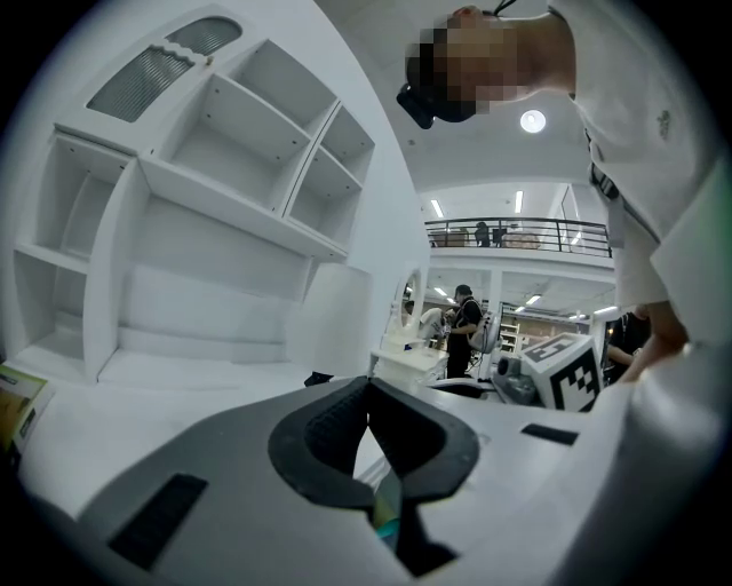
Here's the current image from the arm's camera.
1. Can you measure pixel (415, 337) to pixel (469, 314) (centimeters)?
~76 cm
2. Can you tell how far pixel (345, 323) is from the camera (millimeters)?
~269 mm
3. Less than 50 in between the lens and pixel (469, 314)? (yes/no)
No
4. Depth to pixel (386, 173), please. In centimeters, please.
~125 cm
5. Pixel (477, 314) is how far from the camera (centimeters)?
~197 cm
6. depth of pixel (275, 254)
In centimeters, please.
~68 cm
